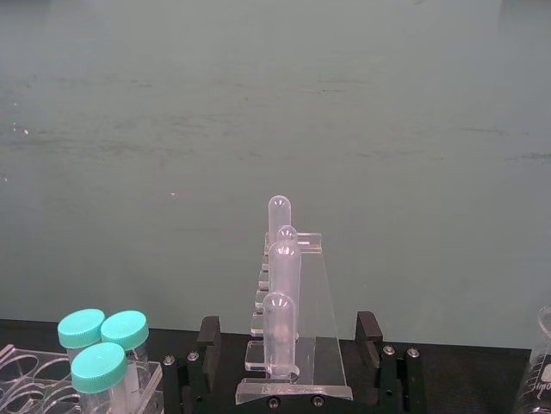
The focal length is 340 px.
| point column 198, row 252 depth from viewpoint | 811 mm |
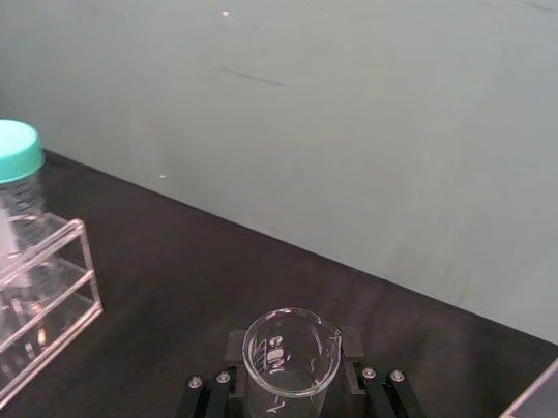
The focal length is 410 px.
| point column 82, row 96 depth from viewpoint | 838 mm |
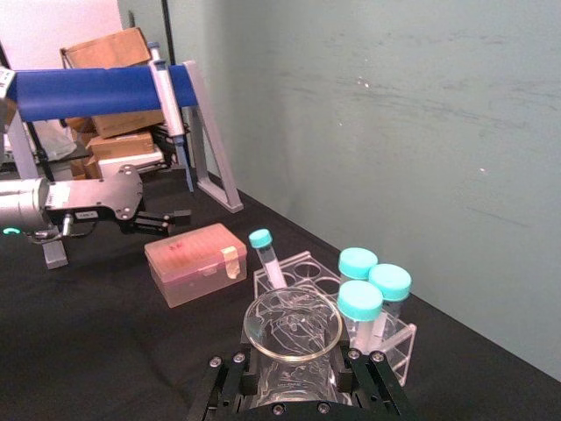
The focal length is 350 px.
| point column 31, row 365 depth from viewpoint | 357 mm |
